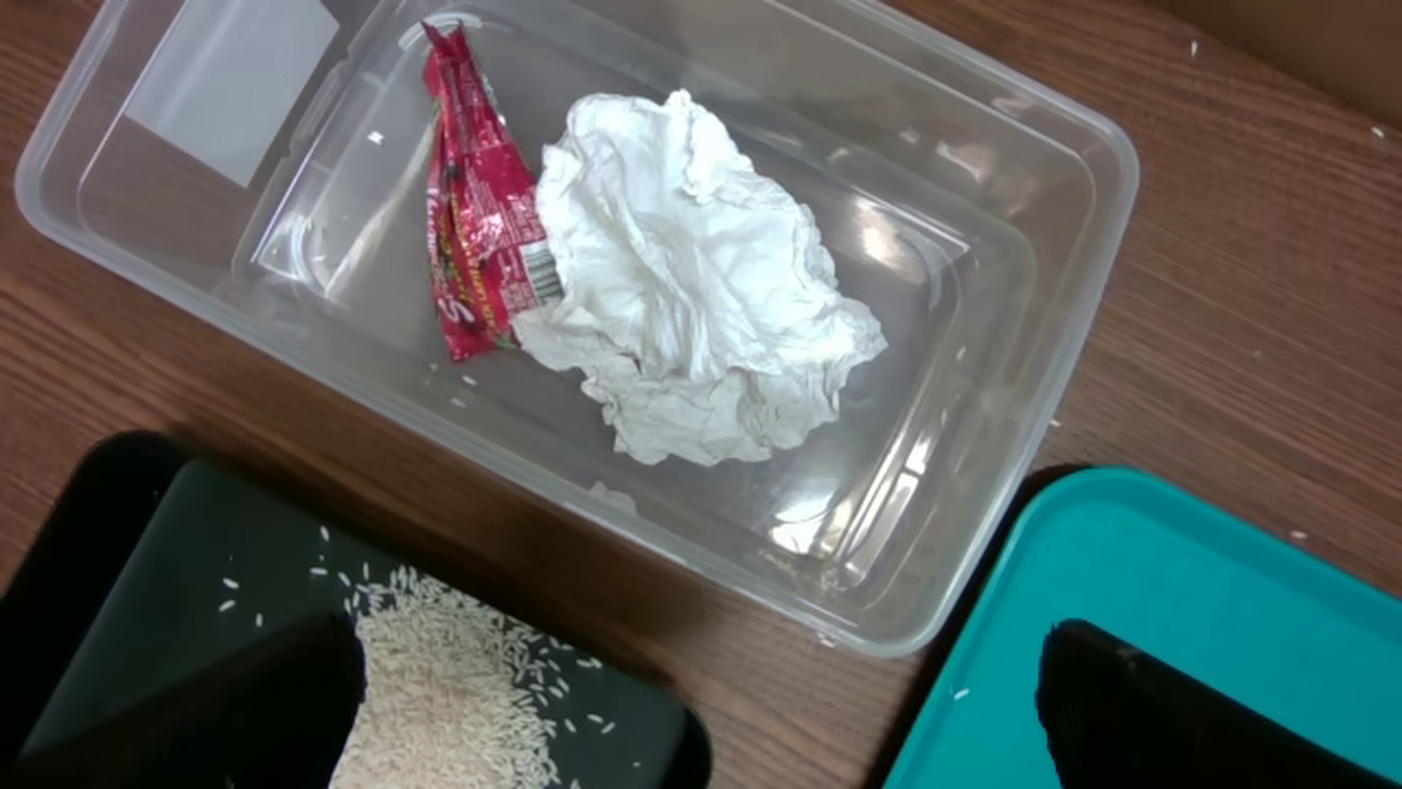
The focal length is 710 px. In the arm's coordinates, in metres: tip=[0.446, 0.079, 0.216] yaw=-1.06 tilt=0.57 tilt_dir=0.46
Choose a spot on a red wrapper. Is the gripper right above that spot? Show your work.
Red wrapper: pixel (489, 253)
Going straight down, the gripper lands at: (682, 532)
Offset right in the picture ≈ -0.082 m
Offset up in the picture ≈ 0.116 m
Picture right, in the arm's axes = (cos(yaw), sin(yaw)) = (cos(-1.06), sin(-1.06)) = (0.489, -0.872)
Picture up, in the arm's axes = (-sin(yaw), cos(yaw)) = (0.872, 0.489)
Move = offset right × picture right + offset up × picture up = -0.082 × (0.489, -0.872) + 0.116 × (0.872, 0.489) = (0.061, 0.128) m
Target = tip + move = (0.446, 0.079) + (0.061, 0.128) = (0.507, 0.207) m
Distance to move = √(0.061² + 0.128²) = 0.142 m
Lined up (within 0.02 m)? 0.142 ≥ 0.02, so no
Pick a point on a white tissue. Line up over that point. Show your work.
White tissue: pixel (708, 327)
Going straight down, the gripper lands at: (682, 532)
Offset right in the picture ≈ 0.009 m
Offset up in the picture ≈ 0.084 m
Picture right, in the arm's axes = (cos(yaw), sin(yaw)) = (cos(-1.06), sin(-1.06)) = (0.489, -0.872)
Picture up, in the arm's axes = (-sin(yaw), cos(yaw)) = (0.872, 0.489)
Move = offset right × picture right + offset up × picture up = 0.009 × (0.489, -0.872) + 0.084 × (0.872, 0.489) = (0.078, 0.033) m
Target = tip + move = (0.446, 0.079) + (0.078, 0.033) = (0.524, 0.112) m
Distance to move = √(0.078² + 0.033²) = 0.085 m
Lined up already (within 0.02 m)? 0.085 ≥ 0.02, so no
